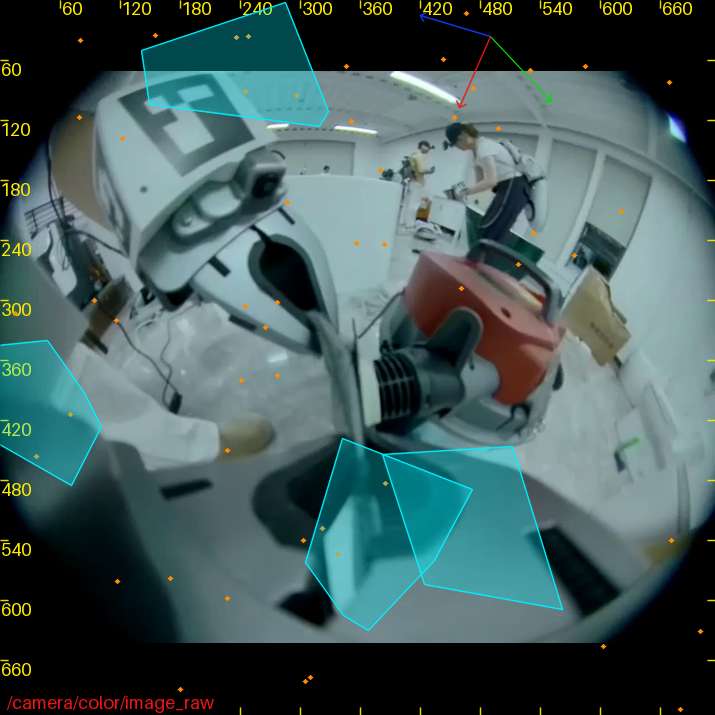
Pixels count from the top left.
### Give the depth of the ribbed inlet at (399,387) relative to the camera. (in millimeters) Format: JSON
{"result_mm": 117}

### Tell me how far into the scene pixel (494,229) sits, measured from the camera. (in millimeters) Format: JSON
{"result_mm": 965}

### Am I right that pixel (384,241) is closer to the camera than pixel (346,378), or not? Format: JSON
{"result": false}

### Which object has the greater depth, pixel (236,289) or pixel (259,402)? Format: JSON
{"result": "pixel (259,402)"}

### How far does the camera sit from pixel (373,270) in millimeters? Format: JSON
{"result_mm": 908}

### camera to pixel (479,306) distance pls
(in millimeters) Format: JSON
{"result_mm": 113}

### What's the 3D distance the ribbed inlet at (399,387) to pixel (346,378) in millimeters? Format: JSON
{"result_mm": 41}

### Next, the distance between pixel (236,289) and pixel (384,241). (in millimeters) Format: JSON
{"result_mm": 930}

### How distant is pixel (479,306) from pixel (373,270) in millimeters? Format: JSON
{"result_mm": 906}

